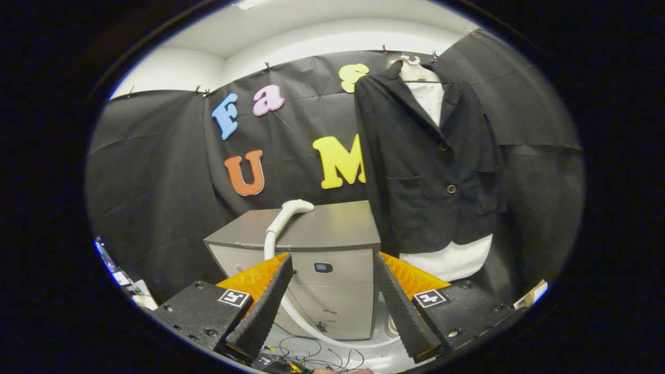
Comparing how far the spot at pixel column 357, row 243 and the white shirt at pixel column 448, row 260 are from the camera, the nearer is the spot at pixel column 357, row 243.
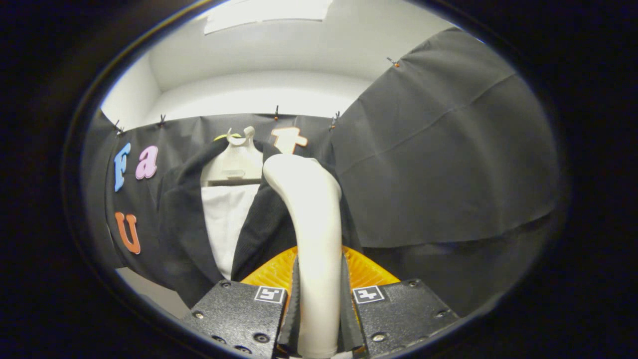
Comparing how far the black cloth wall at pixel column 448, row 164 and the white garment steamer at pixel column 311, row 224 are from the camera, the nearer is the white garment steamer.
